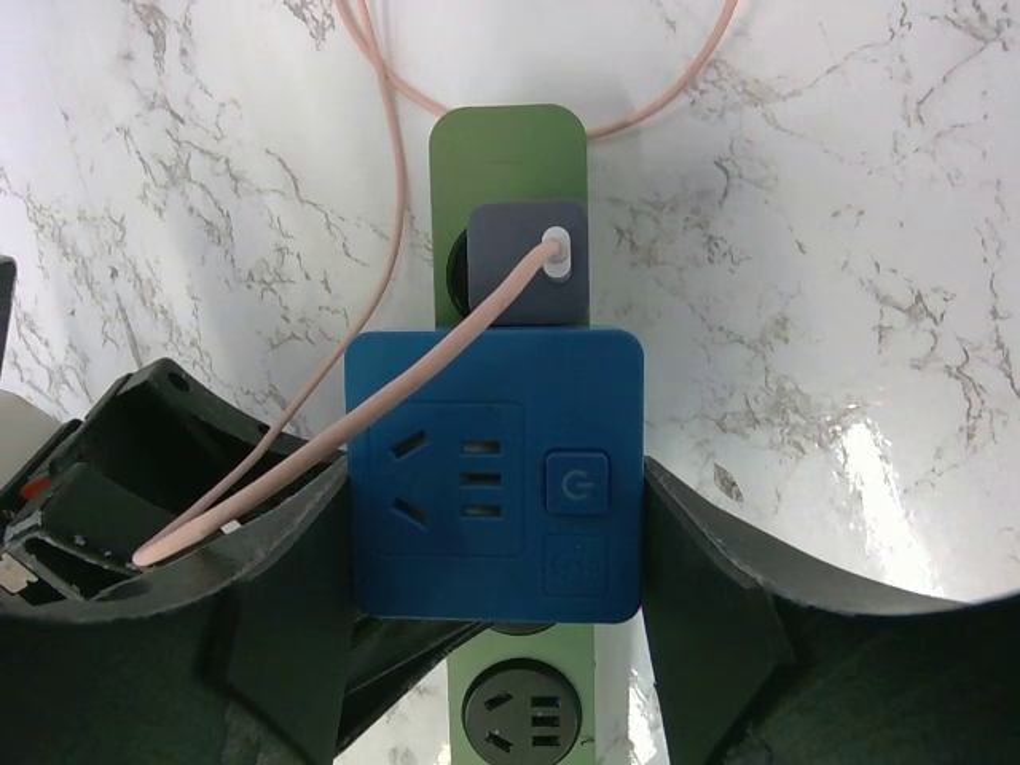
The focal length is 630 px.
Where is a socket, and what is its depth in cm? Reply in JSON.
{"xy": [521, 708], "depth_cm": 18.7}
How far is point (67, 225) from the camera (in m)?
0.308
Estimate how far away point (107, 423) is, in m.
0.170
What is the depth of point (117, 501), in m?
0.144
